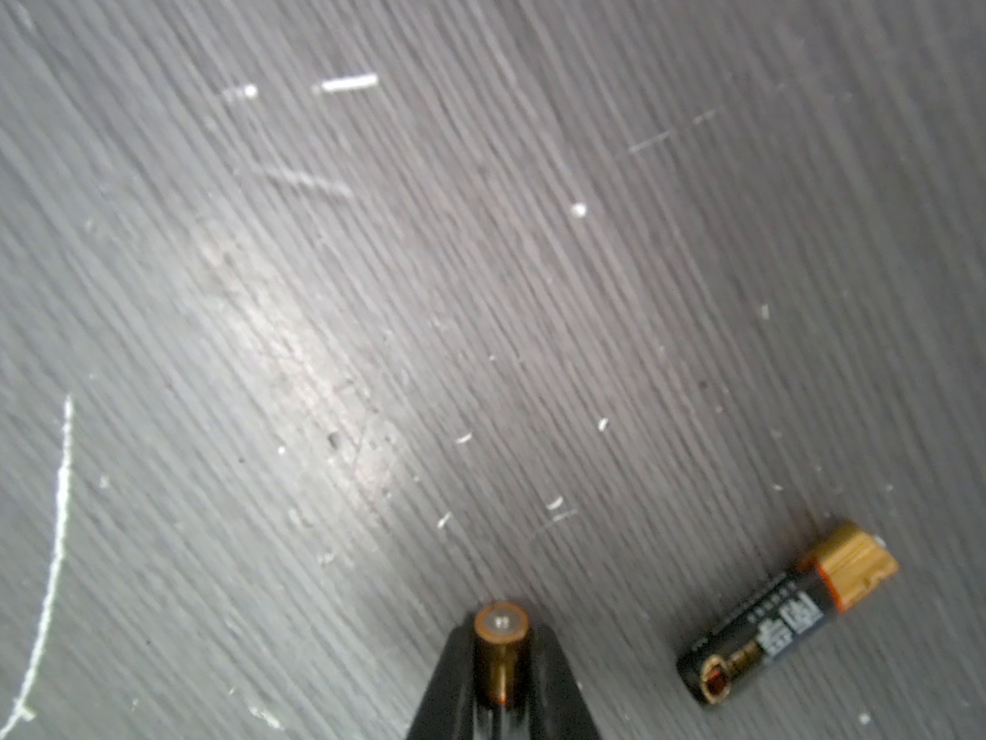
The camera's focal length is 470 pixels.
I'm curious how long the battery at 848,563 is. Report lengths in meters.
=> ~0.04 meters
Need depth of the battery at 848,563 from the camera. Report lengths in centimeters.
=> ~8 centimeters
